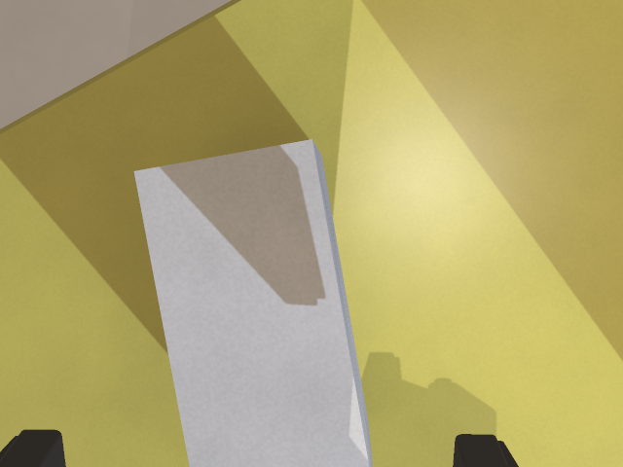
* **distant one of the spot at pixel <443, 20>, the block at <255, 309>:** the spot at pixel <443, 20>
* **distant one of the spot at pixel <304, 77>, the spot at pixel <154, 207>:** the spot at pixel <304, 77>
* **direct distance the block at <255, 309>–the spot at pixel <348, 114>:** 7.4 cm
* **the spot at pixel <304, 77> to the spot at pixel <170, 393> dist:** 9.8 cm
